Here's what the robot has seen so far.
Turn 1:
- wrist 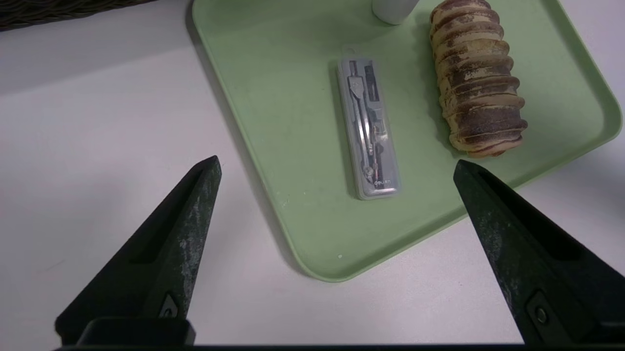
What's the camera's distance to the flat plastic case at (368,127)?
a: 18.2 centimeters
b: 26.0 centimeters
b

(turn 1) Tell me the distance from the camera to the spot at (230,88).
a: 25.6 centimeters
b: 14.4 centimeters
a

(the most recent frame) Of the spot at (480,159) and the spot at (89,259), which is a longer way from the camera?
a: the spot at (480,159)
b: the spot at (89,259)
a

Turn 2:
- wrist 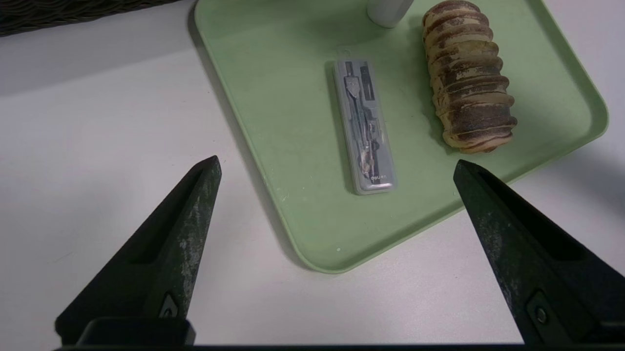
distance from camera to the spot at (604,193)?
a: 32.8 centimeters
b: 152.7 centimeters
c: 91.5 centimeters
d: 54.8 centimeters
a

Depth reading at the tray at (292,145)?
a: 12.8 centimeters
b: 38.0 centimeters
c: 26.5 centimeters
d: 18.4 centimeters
c

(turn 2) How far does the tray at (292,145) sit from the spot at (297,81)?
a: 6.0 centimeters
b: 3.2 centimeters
a

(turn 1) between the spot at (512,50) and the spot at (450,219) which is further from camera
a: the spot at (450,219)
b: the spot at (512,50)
b

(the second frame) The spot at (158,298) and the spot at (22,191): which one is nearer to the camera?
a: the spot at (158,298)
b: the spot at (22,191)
a

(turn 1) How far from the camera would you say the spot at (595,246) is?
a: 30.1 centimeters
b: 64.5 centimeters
a

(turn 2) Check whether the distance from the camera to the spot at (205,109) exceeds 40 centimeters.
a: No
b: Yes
a

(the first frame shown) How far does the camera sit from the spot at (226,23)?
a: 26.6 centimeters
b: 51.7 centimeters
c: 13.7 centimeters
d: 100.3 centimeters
a

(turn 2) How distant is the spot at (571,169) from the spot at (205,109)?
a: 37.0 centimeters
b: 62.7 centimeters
a

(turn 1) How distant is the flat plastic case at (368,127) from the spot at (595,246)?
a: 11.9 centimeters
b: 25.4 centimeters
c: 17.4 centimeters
b

